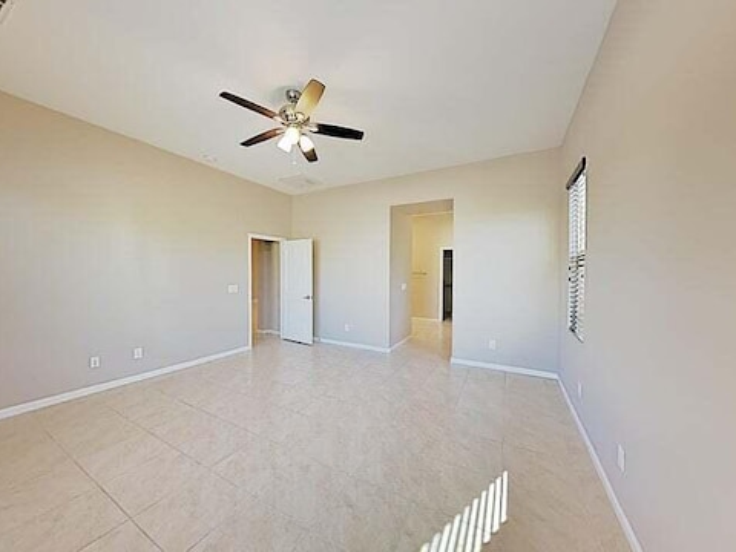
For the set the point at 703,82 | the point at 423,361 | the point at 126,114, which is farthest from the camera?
the point at 423,361

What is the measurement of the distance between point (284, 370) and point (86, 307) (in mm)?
2384

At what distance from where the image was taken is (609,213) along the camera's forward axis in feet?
6.90

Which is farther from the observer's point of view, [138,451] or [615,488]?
[138,451]

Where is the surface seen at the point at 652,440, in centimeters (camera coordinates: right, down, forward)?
(130, 76, 147)

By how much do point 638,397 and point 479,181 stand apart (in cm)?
345

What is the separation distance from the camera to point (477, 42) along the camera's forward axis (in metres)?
2.15

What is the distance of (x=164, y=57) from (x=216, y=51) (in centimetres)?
44

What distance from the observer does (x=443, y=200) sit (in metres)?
4.81

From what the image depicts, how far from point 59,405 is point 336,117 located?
13.4 feet

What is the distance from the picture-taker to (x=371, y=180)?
17.3ft

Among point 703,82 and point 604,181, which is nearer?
point 703,82

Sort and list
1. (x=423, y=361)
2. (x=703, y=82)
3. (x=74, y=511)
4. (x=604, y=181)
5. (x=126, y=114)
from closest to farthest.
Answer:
(x=703, y=82) < (x=74, y=511) < (x=604, y=181) < (x=126, y=114) < (x=423, y=361)

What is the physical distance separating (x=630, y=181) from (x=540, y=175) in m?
2.57

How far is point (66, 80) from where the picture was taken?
2560mm

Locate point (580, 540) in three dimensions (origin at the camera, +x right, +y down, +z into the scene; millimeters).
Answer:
(1104, 1383, 1655)

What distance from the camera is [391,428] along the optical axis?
274 cm

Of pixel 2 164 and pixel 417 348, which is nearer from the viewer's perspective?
pixel 2 164

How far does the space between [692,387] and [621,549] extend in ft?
3.48

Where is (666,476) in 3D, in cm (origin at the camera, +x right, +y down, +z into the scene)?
(124, 84, 134)

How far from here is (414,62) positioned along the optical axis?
234 cm

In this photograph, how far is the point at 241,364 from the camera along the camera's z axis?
14.8ft

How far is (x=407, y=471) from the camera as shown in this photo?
216 centimetres
